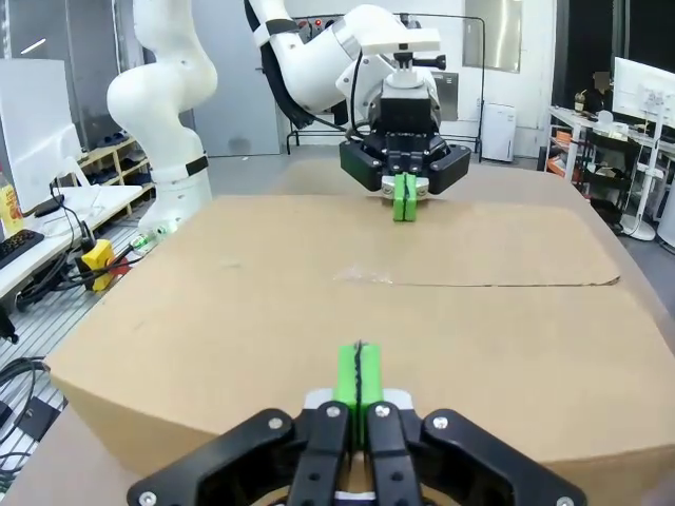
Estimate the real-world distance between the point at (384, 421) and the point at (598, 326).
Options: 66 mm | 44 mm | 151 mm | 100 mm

151 mm

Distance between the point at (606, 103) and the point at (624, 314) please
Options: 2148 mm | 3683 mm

3683 mm

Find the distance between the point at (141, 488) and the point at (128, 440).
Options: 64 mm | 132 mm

132 mm

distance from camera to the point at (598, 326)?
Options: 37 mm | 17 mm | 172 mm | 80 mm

172 mm

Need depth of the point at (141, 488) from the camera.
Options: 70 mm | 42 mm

70 mm

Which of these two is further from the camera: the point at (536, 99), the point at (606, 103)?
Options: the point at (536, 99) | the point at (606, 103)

the point at (536, 99)

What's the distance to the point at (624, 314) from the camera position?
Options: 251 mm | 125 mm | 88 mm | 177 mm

177 mm

